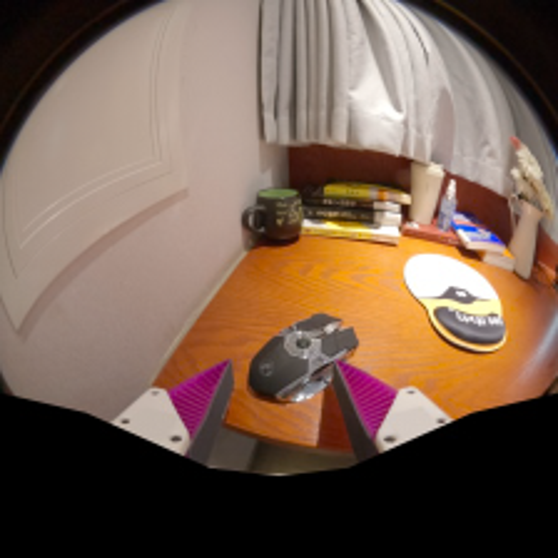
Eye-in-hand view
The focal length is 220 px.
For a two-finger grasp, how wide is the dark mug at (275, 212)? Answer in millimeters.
That'd be about 105 mm.
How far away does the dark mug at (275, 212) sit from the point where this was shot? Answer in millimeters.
Roughly 379 mm from the viewpoint.
